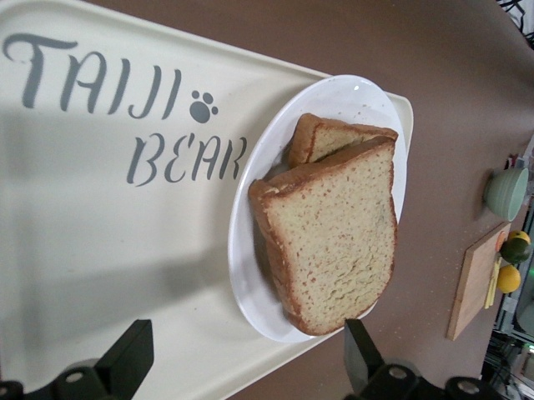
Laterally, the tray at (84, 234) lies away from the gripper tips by 0.088 metres left.
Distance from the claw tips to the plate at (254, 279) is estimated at 0.073 metres.
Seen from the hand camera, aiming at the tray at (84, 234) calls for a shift up.
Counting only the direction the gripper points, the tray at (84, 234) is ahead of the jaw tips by 0.010 metres.
